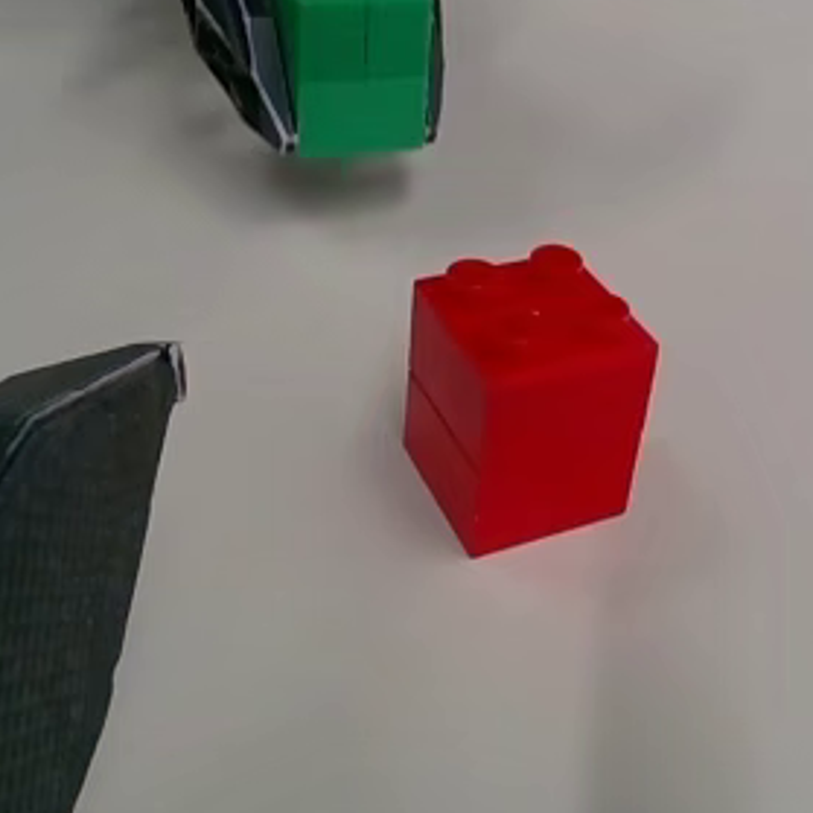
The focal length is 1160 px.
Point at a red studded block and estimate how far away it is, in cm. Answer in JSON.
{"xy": [531, 362], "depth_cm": 17.8}
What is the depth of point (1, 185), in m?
0.277
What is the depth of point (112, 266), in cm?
25.2
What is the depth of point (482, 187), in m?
0.297
